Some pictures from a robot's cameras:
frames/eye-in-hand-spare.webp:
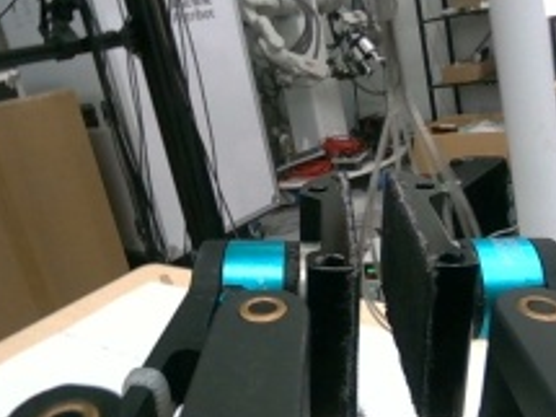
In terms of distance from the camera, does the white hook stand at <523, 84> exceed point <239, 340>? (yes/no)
yes
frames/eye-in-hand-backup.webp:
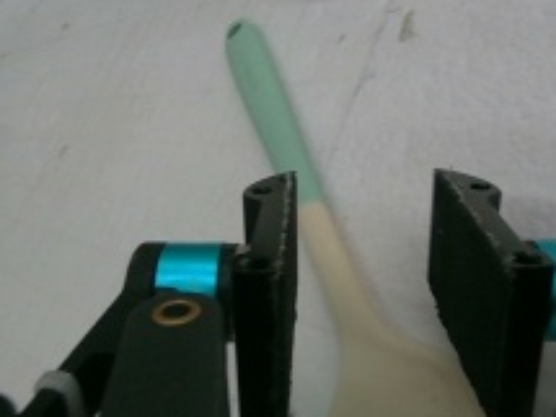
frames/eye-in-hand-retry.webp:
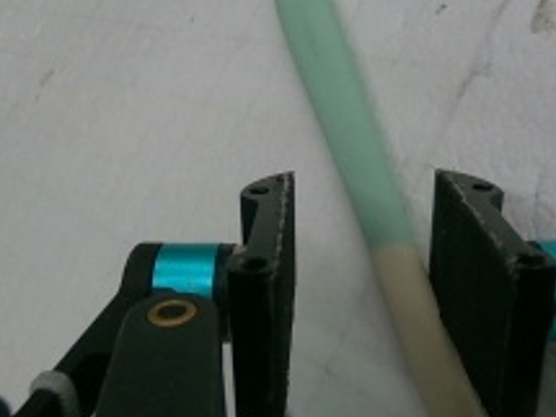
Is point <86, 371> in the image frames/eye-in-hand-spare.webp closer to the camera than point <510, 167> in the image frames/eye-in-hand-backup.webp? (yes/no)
no
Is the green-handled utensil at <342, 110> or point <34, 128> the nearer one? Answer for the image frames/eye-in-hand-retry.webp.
green-handled utensil at <342, 110>
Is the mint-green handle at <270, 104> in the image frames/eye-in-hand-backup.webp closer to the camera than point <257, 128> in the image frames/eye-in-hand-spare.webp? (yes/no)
yes
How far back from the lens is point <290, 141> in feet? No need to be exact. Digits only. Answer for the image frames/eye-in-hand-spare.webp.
11
